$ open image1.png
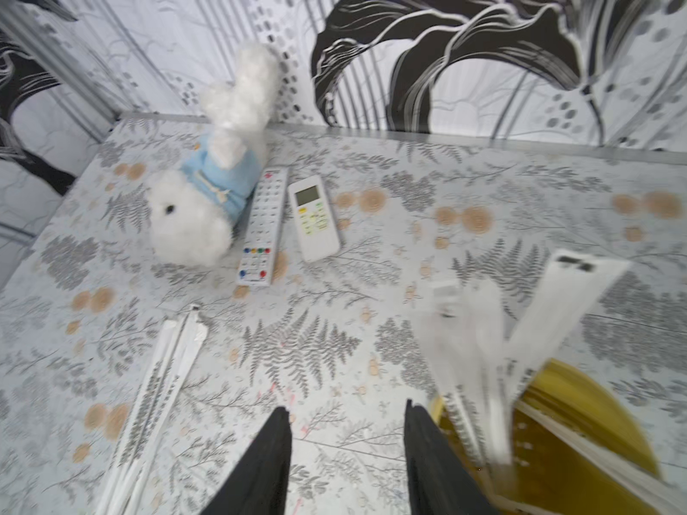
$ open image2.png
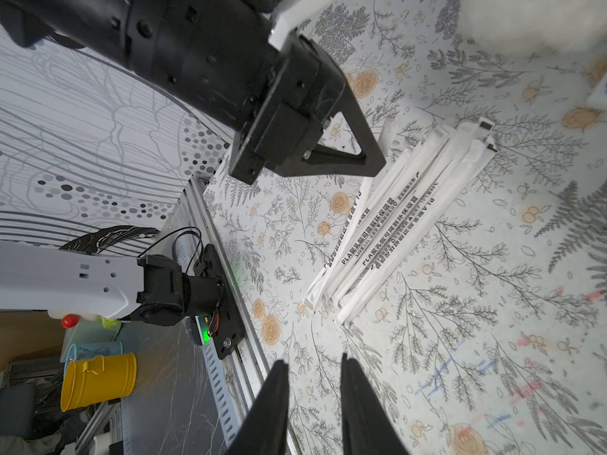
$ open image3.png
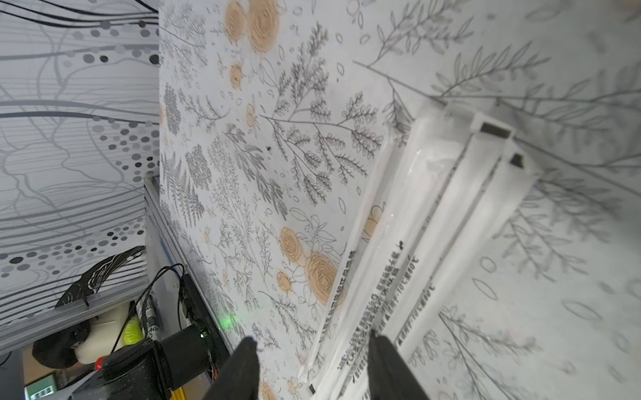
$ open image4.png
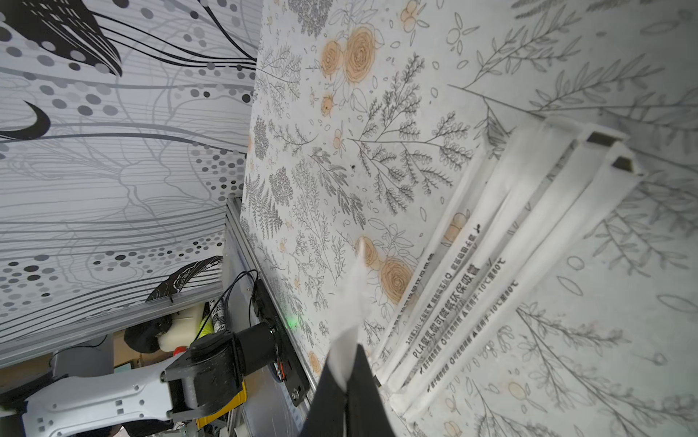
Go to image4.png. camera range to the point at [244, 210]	49 cm.
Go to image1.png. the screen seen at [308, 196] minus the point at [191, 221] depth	6 cm.
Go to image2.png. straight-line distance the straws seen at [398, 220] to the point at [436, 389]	15 cm.
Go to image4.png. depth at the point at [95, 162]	40 cm.
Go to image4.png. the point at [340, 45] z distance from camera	22 cm.
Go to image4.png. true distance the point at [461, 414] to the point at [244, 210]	45 cm.
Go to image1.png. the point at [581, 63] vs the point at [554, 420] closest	The point at [554, 420].
